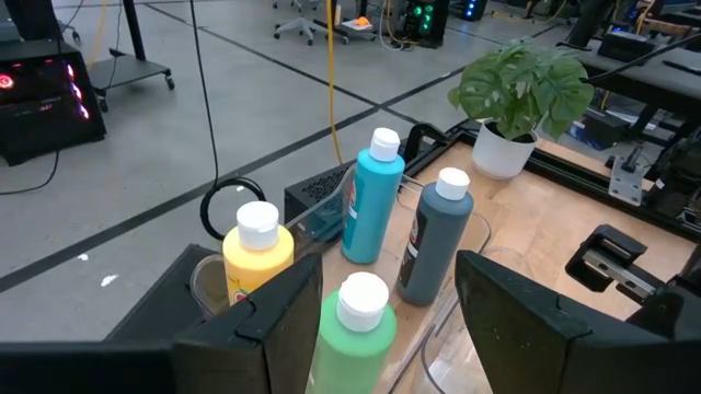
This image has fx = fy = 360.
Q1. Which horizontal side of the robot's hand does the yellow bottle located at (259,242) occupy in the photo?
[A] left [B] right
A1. A

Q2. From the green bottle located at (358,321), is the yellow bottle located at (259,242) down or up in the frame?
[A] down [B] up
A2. B

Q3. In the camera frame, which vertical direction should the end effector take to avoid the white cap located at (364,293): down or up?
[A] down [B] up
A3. B

